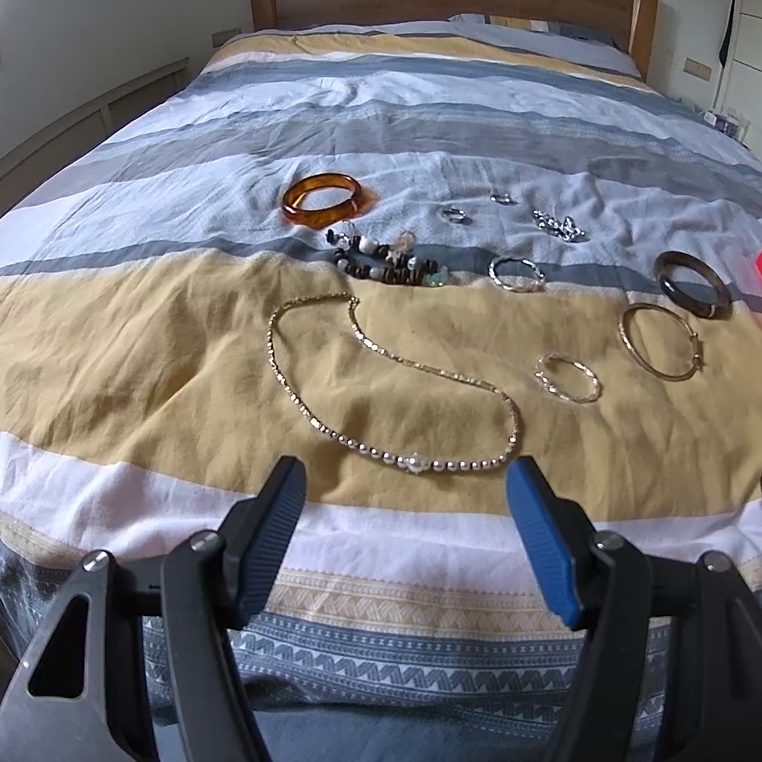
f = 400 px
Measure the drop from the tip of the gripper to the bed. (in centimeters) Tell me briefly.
I'd estimate 4.5 cm.
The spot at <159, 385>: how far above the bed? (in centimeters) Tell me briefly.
It's 0.0 cm up.
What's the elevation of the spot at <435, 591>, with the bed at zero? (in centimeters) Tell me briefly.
It's 1.8 cm up.
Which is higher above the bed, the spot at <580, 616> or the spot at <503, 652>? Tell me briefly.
The spot at <580, 616> is higher.
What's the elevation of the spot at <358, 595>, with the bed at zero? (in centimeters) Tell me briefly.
Its height is 1.9 cm.
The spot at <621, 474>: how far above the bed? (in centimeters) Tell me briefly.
It's 0.0 cm up.
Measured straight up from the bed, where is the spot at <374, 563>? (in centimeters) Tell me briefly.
Its height is 1.5 cm.
